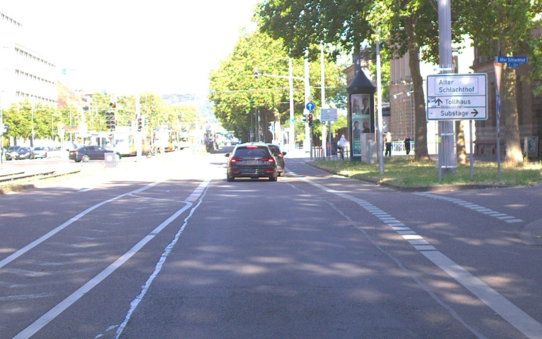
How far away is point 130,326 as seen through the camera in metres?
11.2

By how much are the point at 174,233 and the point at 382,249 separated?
3.97 meters

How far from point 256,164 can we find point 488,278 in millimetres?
36213

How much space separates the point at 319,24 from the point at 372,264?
5030 cm

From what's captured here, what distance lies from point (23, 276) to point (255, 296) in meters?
3.14

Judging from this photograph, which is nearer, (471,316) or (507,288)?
(471,316)

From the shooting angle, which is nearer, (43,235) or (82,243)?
(82,243)

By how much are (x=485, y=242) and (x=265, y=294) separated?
6090 mm

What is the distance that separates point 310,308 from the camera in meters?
12.4

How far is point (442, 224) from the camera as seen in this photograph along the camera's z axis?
21.8 metres

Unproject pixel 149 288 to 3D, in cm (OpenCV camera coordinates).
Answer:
(-122, 119, 1392)

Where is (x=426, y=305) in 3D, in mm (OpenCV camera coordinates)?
(1421, 1237, 12601)

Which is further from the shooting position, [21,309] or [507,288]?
[507,288]

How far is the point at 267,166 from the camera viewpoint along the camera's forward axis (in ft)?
168

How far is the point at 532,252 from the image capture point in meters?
17.5

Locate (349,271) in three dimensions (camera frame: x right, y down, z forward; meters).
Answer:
(0.89, 1.14, 15.53)

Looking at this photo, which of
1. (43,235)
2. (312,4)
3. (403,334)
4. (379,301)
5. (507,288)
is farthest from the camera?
(312,4)

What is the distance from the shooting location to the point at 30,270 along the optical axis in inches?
615

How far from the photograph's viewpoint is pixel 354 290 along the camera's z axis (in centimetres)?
1374

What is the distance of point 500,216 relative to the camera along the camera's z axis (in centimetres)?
2330

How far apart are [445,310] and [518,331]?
1.28 m

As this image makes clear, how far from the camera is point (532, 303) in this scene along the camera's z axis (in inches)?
507

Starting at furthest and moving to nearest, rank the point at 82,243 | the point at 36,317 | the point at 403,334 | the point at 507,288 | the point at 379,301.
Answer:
the point at 82,243 > the point at 507,288 > the point at 379,301 > the point at 36,317 > the point at 403,334
